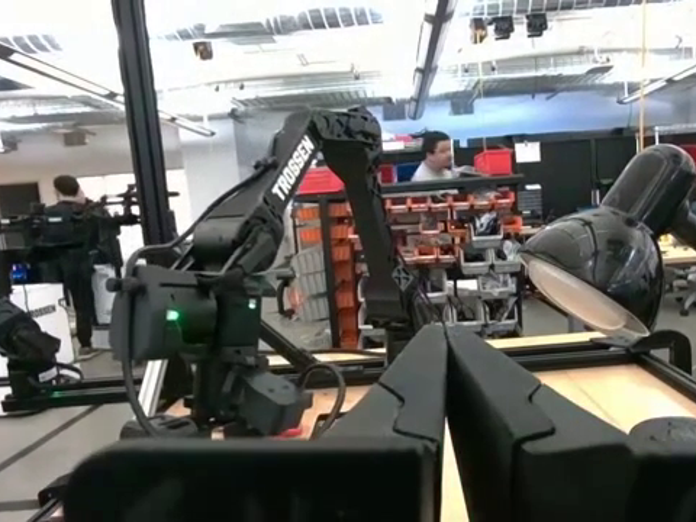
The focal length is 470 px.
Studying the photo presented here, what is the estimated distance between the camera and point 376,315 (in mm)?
711

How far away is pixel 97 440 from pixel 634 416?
2660mm

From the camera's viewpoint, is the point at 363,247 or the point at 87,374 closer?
the point at 363,247

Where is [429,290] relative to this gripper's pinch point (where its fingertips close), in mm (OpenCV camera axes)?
(380, 125, 2140)

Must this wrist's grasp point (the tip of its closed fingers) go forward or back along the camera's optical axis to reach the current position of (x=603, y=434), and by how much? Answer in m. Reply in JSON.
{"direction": "back", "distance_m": 0.054}

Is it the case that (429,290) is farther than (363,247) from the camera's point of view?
Yes

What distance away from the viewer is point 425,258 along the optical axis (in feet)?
7.18

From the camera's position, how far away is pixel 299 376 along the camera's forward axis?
0.75 meters

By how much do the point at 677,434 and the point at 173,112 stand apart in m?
4.99

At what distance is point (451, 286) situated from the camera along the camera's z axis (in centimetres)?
223.4

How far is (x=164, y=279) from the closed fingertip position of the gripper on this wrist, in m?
0.34

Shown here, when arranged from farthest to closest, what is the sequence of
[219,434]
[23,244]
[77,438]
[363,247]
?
1. [23,244]
2. [77,438]
3. [363,247]
4. [219,434]

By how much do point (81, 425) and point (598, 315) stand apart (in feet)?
9.87

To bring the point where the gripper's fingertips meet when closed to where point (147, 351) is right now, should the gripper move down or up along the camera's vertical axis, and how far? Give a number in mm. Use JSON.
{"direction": "down", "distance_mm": 52}

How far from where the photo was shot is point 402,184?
7.534 ft

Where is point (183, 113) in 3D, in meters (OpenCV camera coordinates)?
(-1.580, -1.431, 4.733)

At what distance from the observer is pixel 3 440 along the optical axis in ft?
8.64

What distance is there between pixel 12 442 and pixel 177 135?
3.13 meters

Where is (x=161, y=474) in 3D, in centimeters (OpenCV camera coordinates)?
(-1.4, 1.6, 3.6)

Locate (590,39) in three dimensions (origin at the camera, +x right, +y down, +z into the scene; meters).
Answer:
(2.194, -1.999, 4.019)

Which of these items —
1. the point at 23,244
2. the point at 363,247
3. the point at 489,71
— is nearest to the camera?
the point at 363,247

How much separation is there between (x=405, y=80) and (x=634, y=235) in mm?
4576

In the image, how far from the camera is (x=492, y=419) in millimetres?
64

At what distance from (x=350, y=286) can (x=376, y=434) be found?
2.52 metres

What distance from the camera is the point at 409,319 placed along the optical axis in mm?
712

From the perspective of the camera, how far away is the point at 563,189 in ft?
13.74

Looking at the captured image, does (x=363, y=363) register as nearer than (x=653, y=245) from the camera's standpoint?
No
